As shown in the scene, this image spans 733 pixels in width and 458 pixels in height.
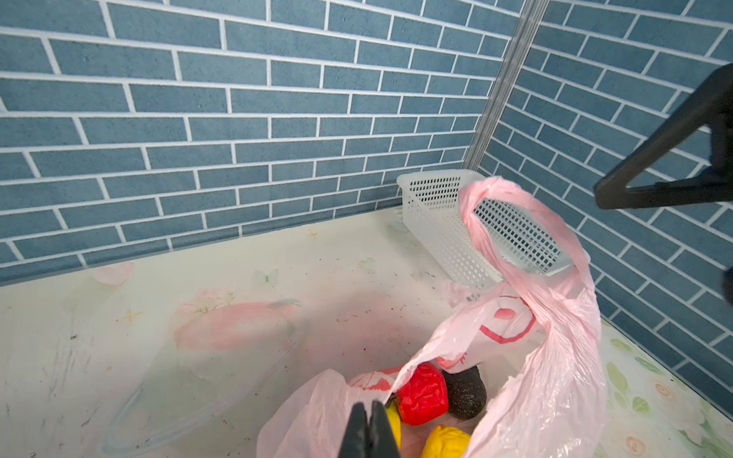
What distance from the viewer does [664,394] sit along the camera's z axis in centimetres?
49.8

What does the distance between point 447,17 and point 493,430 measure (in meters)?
0.652

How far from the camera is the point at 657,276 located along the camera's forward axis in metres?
0.577

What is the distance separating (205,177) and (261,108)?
0.487 feet

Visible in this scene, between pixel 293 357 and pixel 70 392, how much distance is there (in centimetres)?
25.2

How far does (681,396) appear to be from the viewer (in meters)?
0.500

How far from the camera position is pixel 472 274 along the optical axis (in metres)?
0.532

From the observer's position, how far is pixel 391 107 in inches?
25.24

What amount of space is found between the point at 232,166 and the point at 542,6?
72.4 centimetres

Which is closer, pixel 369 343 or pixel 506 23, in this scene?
pixel 369 343

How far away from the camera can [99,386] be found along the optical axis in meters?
0.347

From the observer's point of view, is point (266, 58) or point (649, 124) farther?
point (649, 124)

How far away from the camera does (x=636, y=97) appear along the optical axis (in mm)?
562

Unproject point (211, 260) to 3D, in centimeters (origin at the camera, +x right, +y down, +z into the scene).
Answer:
(-27.5, 5.3, 52.3)

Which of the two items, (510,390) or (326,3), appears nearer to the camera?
(510,390)

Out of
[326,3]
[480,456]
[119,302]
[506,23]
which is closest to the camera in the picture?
[480,456]

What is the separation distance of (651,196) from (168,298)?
1.812 feet

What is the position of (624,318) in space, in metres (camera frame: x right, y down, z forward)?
(0.563, 0.184, 0.636)

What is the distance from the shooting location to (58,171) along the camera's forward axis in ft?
1.360

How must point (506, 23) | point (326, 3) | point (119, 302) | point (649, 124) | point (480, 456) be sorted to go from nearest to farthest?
point (480, 456) < point (119, 302) < point (326, 3) < point (649, 124) < point (506, 23)

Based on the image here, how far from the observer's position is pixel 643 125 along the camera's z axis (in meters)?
0.562

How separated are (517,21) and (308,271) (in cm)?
70.8

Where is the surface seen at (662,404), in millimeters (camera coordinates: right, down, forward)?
(494, 273, 480)
